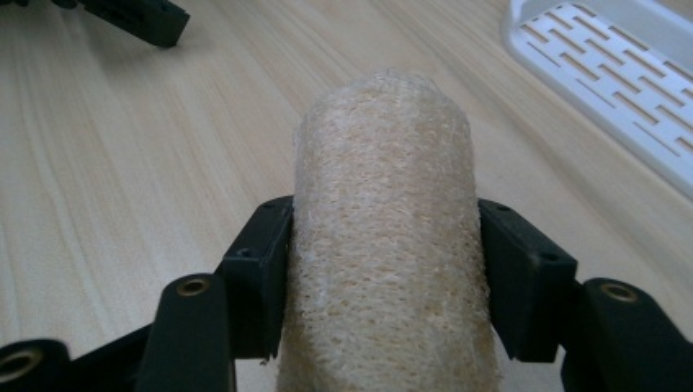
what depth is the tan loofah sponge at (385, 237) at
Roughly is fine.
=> Approx. 6 cm
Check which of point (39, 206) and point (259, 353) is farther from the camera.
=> Point (39, 206)
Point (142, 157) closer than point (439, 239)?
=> Nope
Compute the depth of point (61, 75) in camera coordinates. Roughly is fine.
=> Approx. 18 cm
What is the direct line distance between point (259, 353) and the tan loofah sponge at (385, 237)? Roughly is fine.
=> Approx. 3 cm
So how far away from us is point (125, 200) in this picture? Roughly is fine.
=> Approx. 15 cm
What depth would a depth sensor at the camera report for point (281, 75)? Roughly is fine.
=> Approx. 18 cm
